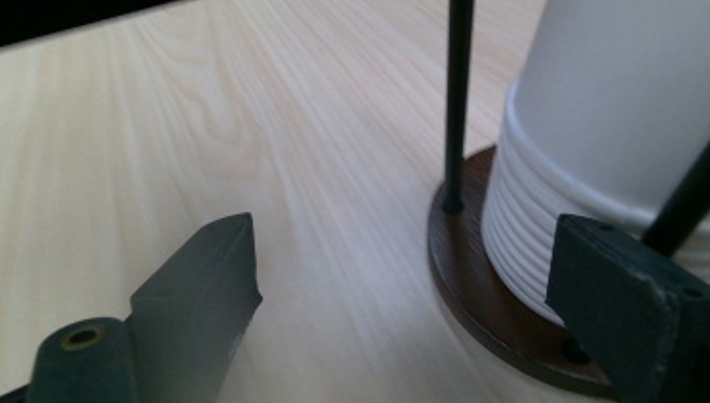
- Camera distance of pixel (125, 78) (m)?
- 0.281 m.
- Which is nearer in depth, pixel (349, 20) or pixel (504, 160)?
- Pixel (504, 160).
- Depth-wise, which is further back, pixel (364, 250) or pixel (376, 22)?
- Pixel (376, 22).
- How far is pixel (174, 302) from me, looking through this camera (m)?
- 0.066 m.
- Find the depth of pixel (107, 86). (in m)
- 0.275 m.
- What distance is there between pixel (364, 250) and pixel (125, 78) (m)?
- 0.215 m.
